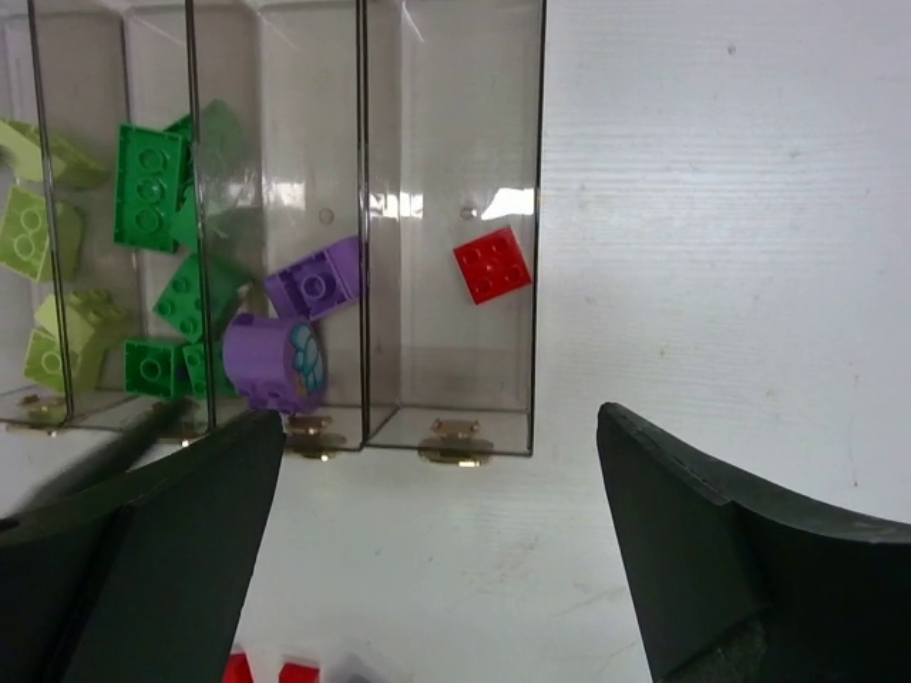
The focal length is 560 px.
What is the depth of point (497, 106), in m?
0.292
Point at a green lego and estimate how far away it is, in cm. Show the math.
Pixel: (153, 362)
Edges: (158, 340), (158, 396)
Size in the image = 396 - 340 = 56 px
Physical size ~ 3.3 cm
Depth = focal length * physical size / size in the image = 560 * 3.3 / 56 = 33.0 cm
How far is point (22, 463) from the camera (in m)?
0.367
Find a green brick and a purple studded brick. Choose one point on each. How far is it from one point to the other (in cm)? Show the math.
Green brick: pixel (153, 155), depth ~ 29.7 cm
Purple studded brick: pixel (318, 283), depth ~ 29.8 cm
Difference in the image plane ~ 11.2 cm
Depth difference = 29.8 - 29.7 = 0.1 cm
Total distance = sqrt(difference in the image plane**2 + depth difference**2) = sqrt(11.2**2 + 0.1**2) = 11.2 cm
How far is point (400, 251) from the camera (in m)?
0.311
